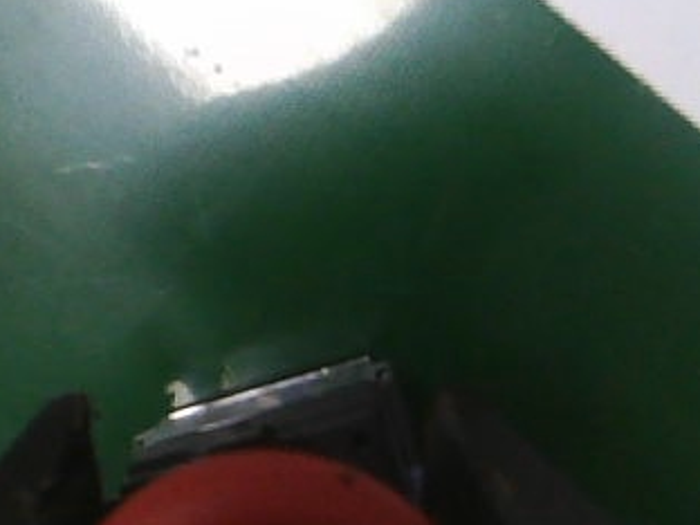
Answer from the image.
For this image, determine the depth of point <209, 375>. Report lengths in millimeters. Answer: 163
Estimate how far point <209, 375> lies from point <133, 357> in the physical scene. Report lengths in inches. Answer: 0.5
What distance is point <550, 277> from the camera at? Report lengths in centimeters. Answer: 16.3
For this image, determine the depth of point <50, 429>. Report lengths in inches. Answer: 4.0
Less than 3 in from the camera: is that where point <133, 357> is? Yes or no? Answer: no
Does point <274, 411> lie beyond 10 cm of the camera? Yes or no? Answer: yes
